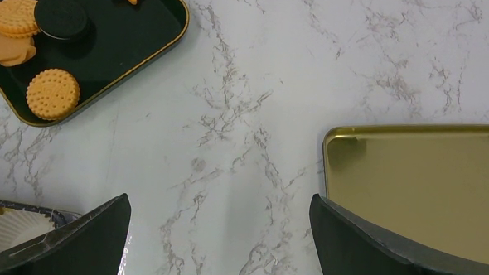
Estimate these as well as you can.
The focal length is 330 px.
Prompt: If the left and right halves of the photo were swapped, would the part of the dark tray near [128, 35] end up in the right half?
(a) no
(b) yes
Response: b

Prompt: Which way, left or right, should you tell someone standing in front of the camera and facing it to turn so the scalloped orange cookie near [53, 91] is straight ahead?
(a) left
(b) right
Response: b

